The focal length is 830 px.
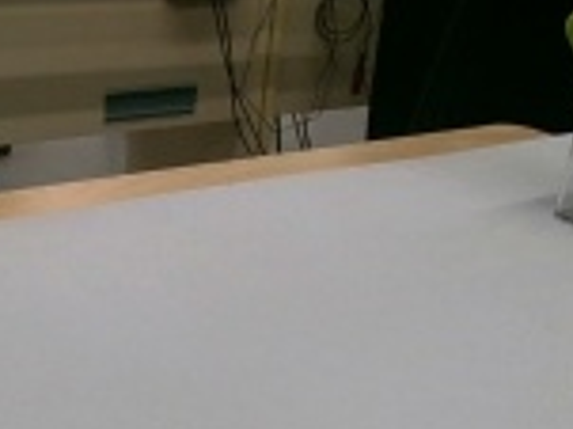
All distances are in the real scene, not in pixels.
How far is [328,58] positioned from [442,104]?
14.49 inches

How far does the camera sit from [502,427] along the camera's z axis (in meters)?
0.32

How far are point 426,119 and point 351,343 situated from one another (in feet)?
4.30

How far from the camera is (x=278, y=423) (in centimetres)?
30.1

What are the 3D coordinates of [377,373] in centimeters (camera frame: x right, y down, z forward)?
(3.6, 6.5, 34.3)

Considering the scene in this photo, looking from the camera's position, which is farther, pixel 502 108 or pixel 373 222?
pixel 502 108

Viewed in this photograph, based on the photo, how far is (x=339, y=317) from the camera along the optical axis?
1.272 ft

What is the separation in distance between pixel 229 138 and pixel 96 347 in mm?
1544

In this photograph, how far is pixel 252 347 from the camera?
0.35m

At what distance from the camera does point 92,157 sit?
2.41 metres

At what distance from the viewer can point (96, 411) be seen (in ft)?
0.96

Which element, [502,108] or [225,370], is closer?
[225,370]

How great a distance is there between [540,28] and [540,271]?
1.04 metres

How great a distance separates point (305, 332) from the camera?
368 mm

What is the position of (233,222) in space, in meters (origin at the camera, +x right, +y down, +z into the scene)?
(-0.032, 0.005, 0.481)

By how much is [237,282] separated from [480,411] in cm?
13.2

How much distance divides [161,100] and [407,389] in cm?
142.9

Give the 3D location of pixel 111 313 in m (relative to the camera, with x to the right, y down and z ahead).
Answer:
(-0.079, 0.044, 0.363)

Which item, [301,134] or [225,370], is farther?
[301,134]

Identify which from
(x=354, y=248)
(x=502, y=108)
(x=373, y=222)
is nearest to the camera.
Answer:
(x=354, y=248)

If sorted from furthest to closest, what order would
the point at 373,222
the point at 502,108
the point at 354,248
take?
the point at 502,108
the point at 373,222
the point at 354,248

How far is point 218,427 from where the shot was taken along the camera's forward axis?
0.959ft

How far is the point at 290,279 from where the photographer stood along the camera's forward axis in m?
0.42
